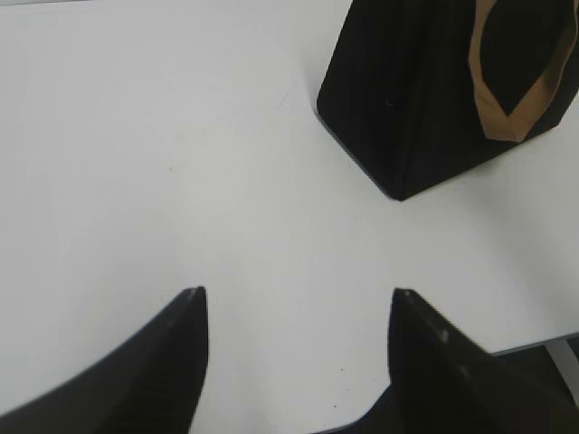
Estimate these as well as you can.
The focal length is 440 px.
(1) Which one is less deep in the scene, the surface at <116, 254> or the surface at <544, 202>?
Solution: The surface at <116, 254>.
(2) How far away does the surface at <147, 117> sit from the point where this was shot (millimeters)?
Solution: 483 mm.
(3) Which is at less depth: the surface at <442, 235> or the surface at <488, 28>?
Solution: The surface at <488, 28>.
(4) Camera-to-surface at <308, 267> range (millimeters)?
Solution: 391 mm.
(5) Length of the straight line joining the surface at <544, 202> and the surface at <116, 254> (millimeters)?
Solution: 418 mm.
